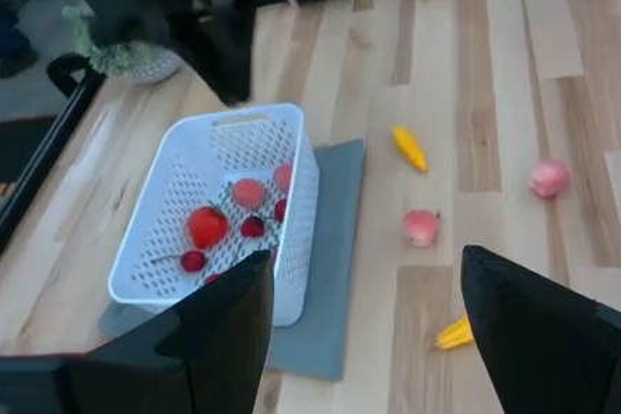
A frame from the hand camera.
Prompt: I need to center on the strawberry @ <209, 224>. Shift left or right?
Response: The strawberry @ <209, 224>? left.

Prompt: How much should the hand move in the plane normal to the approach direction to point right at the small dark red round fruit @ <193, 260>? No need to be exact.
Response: Shift 5 inches to the left and 6 inches down.

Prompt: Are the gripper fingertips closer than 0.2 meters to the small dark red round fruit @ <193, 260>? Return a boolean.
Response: False

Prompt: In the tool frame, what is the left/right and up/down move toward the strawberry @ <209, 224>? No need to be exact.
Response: To line the gripper up with the strawberry @ <209, 224> in its own frame, it should move 5 inches to the left and 5 inches down.

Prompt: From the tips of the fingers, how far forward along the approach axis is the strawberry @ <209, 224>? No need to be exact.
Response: The strawberry @ <209, 224> is 12 inches ahead.

